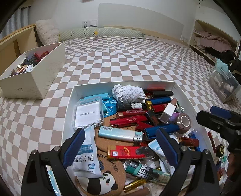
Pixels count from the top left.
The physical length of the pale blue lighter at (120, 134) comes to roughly 8 centimeters.
